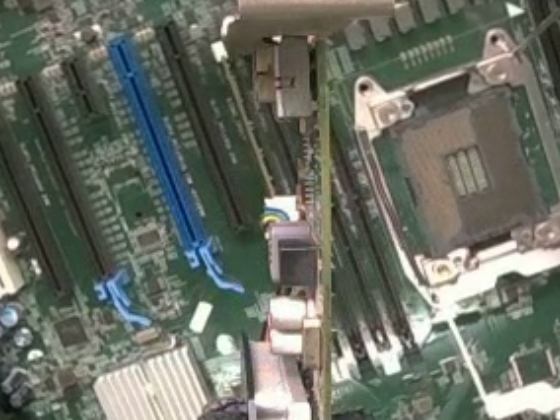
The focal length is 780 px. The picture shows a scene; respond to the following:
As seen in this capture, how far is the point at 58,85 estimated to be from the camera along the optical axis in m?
0.32

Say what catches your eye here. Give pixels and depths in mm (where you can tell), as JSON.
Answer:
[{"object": "gpu", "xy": [294, 312]}, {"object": "empty processor socket", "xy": [470, 164], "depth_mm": 325}]

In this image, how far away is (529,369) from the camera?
0.34 m

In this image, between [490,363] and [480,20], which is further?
[490,363]

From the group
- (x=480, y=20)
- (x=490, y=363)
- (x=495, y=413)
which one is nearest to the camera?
(x=495, y=413)

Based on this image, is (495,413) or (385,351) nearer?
(495,413)

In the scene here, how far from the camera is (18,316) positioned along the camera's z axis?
12.88 inches

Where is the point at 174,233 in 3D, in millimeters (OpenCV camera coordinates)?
(-45, 10, 328)

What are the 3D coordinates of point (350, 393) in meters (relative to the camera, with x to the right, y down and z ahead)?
(0.030, 0.080, 0.342)

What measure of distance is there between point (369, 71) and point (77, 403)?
0.19 metres

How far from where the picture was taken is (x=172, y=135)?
31.9 cm

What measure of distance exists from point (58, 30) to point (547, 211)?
8.48 inches

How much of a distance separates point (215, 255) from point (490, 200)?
0.12 m

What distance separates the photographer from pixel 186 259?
12.97 inches

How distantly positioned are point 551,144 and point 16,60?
22.3cm

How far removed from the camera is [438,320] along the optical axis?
0.34 m

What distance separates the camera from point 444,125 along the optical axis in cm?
32.1

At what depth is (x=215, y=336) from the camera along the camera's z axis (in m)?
0.34
